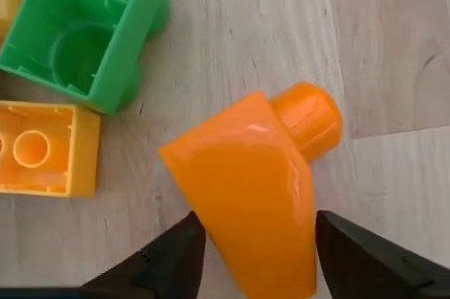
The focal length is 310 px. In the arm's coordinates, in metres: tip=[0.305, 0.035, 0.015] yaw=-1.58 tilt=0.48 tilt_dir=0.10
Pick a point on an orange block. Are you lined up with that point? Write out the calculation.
Orange block: at (251, 203)
Going straight down, the gripper lands at: (259, 223)
Offset right in the picture: about -0.003 m
Offset up in the picture: about 0.006 m
Picture right, in the arm's axes = (cos(yaw), sin(yaw)) = (cos(-1.58), sin(-1.58)) = (-0.009, -1.000)
Picture up, in the arm's axes = (-sin(yaw), cos(yaw)) = (1.000, -0.009)
Move = offset right * picture right + offset up * picture up = -0.003 * (-0.009, -1.000) + 0.006 * (1.000, -0.009) = (0.006, 0.003) m
Target = tip + move = (0.305, 0.035) + (0.006, 0.003) = (0.311, 0.038) m
Distance to move = sqrt(0.006^2 + 0.003^2) = 0.007 m
Lined up (within 0.02 m)? 0.007 < 0.02, so yes
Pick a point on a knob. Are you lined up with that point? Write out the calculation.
Knob: at (309, 115)
Going straight down, the gripper lands at: (259, 223)
Offset right in the picture: about 0.016 m
Offset up in the picture: about 0.034 m
Picture right, in the arm's axes = (cos(yaw), sin(yaw)) = (cos(-1.58), sin(-1.58)) = (-0.009, -1.000)
Picture up, in the arm's axes = (-sin(yaw), cos(yaw)) = (1.000, -0.009)
Move = offset right * picture right + offset up * picture up = 0.016 * (-0.009, -1.000) + 0.034 * (1.000, -0.009) = (0.034, -0.016) m
Target = tip + move = (0.305, 0.035) + (0.034, -0.016) = (0.339, 0.019) m
Distance to move = sqrt(0.034^2 + (-0.016)^2) = 0.038 m
Lined up (within 0.02 m)? 0.038 >= 0.02, so no
